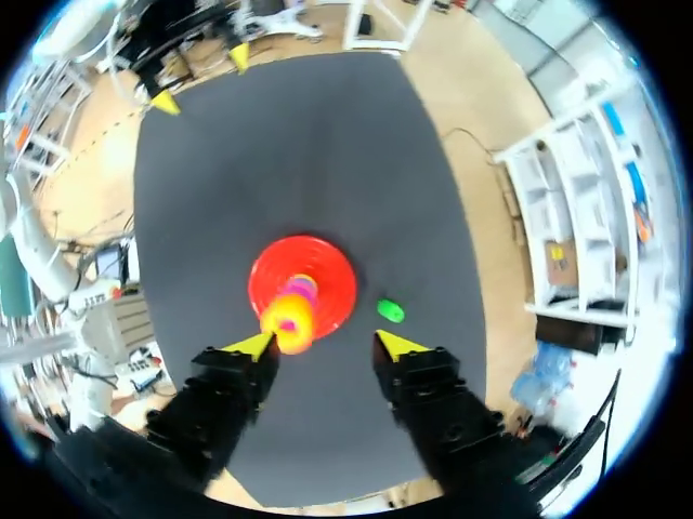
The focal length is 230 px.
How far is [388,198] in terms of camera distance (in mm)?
390

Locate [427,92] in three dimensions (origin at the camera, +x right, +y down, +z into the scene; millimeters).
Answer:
(639, -1102, 1188)

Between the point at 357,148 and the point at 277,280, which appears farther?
the point at 357,148

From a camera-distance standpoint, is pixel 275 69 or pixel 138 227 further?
pixel 275 69

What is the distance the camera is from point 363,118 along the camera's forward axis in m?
0.39

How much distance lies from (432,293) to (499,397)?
1719 millimetres

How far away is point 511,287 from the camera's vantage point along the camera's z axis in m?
1.18

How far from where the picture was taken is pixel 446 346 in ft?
1.27

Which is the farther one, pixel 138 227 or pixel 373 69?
pixel 373 69

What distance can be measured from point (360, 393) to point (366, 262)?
24.8 cm

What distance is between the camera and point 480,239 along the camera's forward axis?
117.4cm

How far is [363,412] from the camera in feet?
1.20

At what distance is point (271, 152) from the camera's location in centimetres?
37.7

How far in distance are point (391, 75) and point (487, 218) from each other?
1.15 meters

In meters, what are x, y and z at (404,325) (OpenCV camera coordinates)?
(0.126, 0.131, 0.382)

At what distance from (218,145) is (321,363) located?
45.2 centimetres

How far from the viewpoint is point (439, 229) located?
1.295 ft

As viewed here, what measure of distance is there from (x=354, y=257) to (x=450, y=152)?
4.015 ft

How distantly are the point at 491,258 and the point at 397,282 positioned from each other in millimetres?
1167

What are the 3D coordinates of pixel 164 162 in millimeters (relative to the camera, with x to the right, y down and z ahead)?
(-359, -191, 359)

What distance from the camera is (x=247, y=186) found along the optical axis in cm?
37.2
